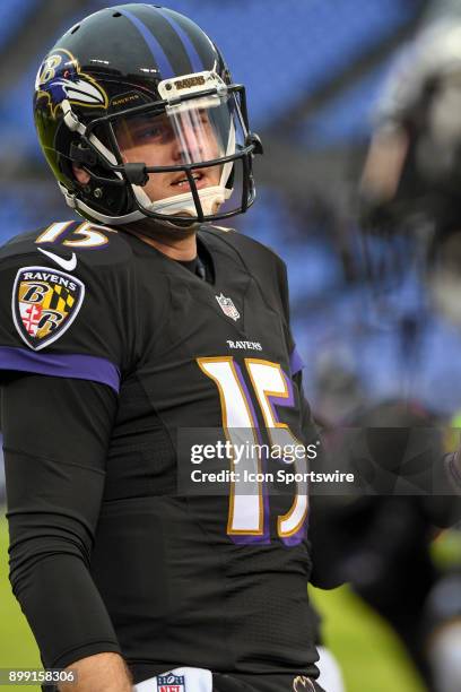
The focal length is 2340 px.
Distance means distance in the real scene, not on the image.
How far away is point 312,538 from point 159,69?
79cm

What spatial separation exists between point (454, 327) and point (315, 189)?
2559 mm

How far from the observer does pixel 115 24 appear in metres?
3.69

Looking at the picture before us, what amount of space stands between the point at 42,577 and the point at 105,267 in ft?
1.78

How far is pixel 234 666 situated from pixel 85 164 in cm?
100

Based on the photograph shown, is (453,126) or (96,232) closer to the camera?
(96,232)

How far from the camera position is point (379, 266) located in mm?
11828

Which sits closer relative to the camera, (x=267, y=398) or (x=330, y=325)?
(x=267, y=398)

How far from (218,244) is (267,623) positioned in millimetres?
914

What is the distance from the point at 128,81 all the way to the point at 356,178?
10520 mm

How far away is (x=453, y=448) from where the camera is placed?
4.10 metres

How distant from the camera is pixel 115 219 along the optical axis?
3668 mm

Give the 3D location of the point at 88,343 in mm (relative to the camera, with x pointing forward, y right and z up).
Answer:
(3064, -185, 4)

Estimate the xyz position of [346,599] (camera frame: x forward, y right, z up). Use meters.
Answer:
(11.59, 0.57, -1.25)

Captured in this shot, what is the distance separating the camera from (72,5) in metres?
15.6

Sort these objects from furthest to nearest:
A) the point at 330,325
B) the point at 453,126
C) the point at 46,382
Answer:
the point at 330,325, the point at 453,126, the point at 46,382

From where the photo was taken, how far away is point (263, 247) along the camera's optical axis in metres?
4.00

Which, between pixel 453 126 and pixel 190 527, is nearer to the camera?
pixel 190 527

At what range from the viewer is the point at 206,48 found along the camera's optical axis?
3.76m

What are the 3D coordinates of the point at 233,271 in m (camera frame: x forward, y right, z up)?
(3.73, 0.00, 0.12)

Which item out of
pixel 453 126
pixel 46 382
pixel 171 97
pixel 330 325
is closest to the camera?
pixel 46 382

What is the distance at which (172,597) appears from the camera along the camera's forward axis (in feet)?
10.0

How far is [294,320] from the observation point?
1686cm
